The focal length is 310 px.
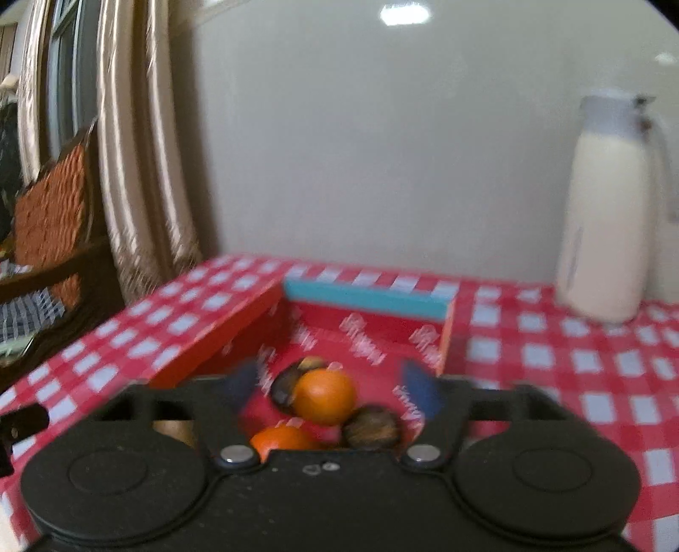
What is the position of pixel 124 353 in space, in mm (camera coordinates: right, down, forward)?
(-239, 74, 301)

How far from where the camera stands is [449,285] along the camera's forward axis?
1.309 feet

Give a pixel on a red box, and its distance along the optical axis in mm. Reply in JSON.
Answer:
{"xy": [369, 297], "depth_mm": 288}

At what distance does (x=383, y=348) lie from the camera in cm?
28.9

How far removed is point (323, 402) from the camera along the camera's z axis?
0.178m

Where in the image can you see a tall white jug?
(607, 221)

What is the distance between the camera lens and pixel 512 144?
0.358m

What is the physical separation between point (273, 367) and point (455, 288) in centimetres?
25.2

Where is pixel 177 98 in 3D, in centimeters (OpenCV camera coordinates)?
(-34.7, -42.8, 55.4)

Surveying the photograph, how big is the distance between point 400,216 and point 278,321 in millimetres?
274

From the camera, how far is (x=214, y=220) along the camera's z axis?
643 mm

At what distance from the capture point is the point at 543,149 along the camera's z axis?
338 mm

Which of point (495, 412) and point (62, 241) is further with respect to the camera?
point (62, 241)

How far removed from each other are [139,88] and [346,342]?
0.636m

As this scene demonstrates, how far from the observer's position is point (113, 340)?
1.075 feet

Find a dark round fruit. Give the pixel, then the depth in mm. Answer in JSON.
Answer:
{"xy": [371, 429], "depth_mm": 175}

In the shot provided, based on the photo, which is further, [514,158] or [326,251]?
[326,251]

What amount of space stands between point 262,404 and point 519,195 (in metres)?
0.421

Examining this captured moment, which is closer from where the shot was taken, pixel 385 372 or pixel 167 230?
pixel 385 372

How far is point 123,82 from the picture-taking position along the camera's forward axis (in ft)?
1.391
